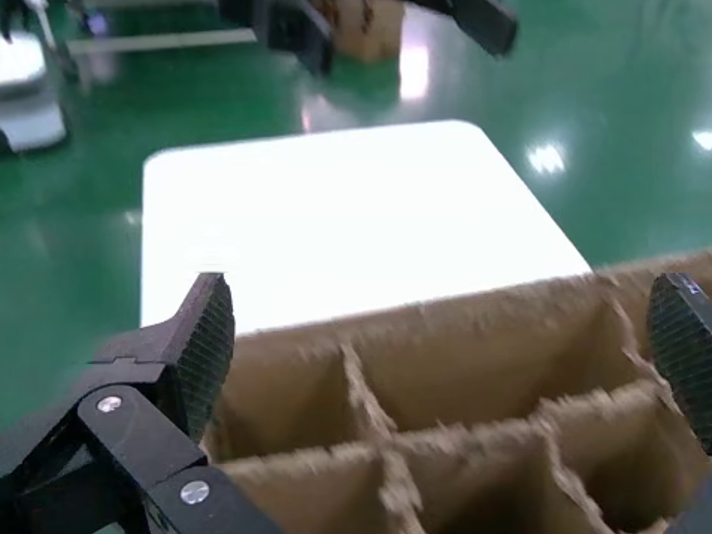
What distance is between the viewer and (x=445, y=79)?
105.39 inches

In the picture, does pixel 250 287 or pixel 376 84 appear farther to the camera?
pixel 376 84

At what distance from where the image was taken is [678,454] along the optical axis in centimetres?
39.1

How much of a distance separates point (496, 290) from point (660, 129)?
7.326 feet

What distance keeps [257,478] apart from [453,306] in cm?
16.3

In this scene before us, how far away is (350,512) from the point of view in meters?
0.379

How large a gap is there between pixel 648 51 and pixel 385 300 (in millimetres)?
2629

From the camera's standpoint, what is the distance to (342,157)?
1040 mm

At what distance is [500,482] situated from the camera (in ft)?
1.298

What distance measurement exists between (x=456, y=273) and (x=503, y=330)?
1.270ft

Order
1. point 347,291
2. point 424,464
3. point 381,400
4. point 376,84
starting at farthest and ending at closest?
point 376,84, point 347,291, point 381,400, point 424,464

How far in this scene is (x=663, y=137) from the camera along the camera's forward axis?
2287mm

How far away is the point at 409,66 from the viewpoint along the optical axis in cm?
278.4

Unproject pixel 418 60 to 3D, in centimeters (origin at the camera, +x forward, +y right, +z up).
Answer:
(281.6, 27.6, 90.3)

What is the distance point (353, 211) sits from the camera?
0.930 meters

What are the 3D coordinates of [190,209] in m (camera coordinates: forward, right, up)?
(0.938, -0.234, 0.082)

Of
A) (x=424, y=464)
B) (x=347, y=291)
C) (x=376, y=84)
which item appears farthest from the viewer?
(x=376, y=84)

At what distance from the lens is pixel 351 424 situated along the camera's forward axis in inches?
16.62

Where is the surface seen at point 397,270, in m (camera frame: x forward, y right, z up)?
(0.834, 0.054, -0.005)

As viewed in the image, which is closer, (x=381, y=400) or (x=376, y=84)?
(x=381, y=400)

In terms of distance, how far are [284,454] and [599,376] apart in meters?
0.237

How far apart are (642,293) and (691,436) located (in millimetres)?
111

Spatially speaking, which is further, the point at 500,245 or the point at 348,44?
the point at 348,44
